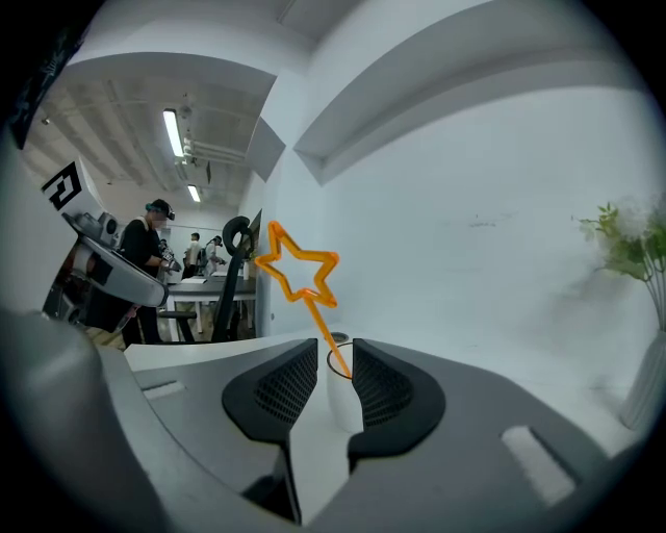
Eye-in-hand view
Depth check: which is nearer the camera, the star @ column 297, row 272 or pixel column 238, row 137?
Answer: star @ column 297, row 272
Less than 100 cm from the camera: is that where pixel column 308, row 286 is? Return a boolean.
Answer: true
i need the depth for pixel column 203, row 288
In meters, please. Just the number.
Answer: 0.979
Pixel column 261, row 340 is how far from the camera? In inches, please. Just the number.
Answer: 14.3
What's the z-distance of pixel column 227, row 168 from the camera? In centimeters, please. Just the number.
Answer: 289.1
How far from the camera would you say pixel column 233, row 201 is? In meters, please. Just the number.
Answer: 4.659
